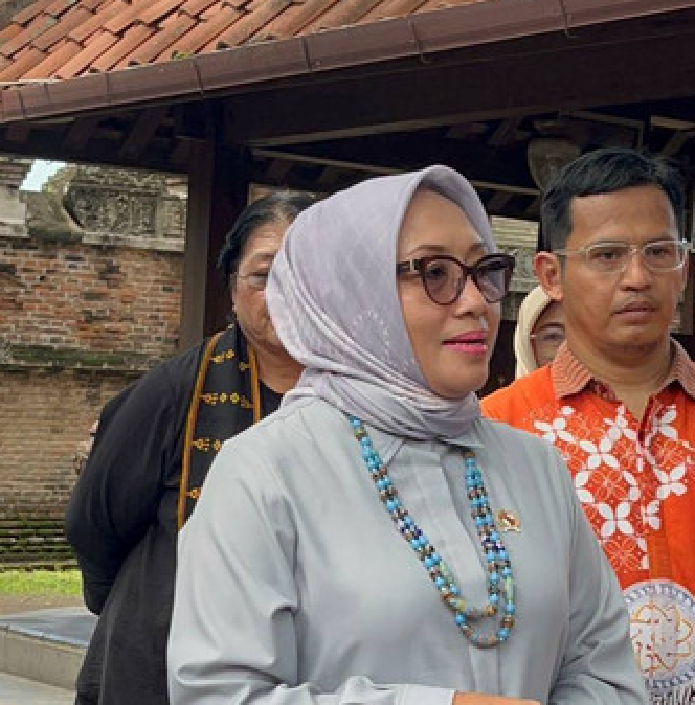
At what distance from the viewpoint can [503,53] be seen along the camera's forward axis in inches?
266

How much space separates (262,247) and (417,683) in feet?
6.03

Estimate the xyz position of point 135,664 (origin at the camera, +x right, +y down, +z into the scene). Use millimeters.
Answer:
(-487, 714, 4171)

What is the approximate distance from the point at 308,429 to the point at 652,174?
1.10m

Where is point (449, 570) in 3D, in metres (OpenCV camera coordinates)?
(0.14, 0.30, 2.53)

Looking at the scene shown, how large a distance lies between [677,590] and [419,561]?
903 millimetres

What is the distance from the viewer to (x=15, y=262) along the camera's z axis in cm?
2098

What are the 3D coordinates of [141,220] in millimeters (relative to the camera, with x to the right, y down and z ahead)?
(-2420, -1541, 21757)

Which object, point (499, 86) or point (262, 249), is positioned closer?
point (262, 249)

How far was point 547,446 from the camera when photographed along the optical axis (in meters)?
2.89

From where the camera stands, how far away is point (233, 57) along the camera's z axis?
300 inches

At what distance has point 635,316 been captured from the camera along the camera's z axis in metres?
3.36

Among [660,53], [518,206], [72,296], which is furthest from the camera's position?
[72,296]

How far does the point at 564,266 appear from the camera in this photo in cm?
346

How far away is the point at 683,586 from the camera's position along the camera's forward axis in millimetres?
3276

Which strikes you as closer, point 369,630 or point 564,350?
point 369,630

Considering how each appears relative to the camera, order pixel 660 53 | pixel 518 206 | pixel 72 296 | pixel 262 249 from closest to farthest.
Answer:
1. pixel 262 249
2. pixel 660 53
3. pixel 518 206
4. pixel 72 296

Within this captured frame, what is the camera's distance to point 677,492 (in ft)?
10.9

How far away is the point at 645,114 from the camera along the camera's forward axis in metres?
8.97

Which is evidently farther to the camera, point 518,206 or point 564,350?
point 518,206

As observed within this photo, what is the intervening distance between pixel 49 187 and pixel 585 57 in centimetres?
1518

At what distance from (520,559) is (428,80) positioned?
5.64 metres

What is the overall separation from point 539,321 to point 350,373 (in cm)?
265
